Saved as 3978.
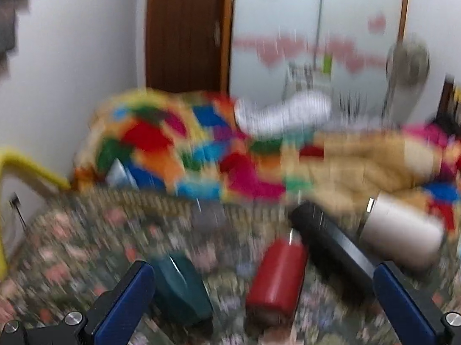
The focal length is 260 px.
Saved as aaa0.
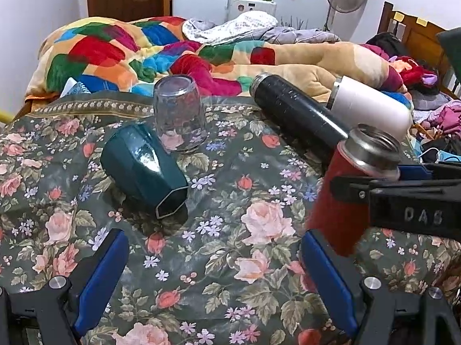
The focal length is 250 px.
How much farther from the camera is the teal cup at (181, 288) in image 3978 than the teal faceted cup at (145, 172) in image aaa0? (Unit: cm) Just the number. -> 4.6
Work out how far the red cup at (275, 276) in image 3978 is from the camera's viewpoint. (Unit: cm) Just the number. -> 30.2
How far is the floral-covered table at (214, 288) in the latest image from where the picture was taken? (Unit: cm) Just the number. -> 20.4
